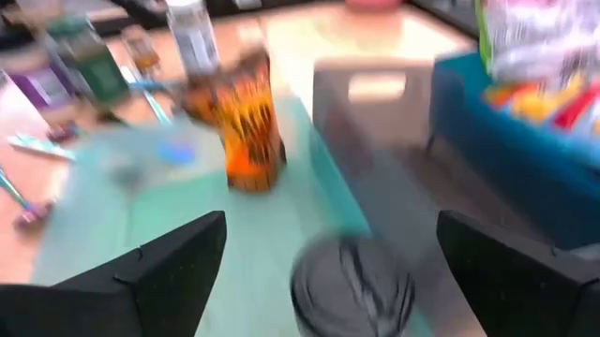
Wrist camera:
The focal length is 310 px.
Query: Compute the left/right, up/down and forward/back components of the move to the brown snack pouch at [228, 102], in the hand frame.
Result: 6.4 cm to the left / 2.4 cm up / 12.7 cm forward
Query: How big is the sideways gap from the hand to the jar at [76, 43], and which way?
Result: 26.6 cm to the left
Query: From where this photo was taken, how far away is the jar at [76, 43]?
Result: roughly 34.0 cm
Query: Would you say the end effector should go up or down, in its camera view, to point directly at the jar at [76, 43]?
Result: up
